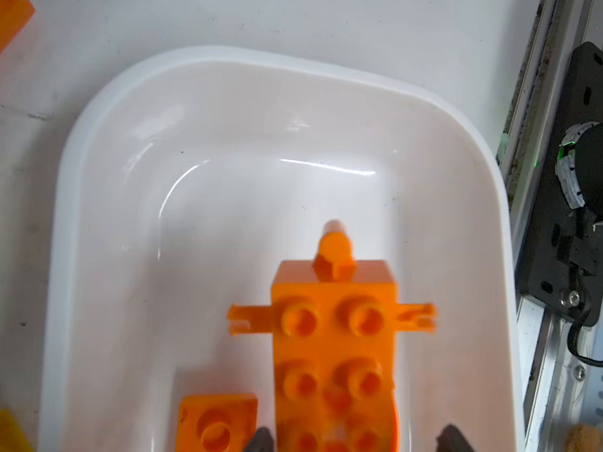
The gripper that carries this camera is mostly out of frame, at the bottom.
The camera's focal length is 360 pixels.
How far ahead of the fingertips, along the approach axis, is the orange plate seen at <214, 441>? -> Depth-wise, along the approach, the orange plate seen at <214, 441> lies in front of the fingers by 3.8 cm.
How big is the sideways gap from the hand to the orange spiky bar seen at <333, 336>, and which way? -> In the left-right direction, the orange spiky bar seen at <333, 336> is displaced from the claw by 0.4 cm left.
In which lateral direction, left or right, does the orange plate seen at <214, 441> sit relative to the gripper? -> With the gripper as reference, the orange plate seen at <214, 441> sits to the left.
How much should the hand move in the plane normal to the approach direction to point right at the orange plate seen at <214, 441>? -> The in-plane displacement from the gripper axis to the orange plate seen at <214, 441> amounts to 5.8 cm left and 5.0 cm down.
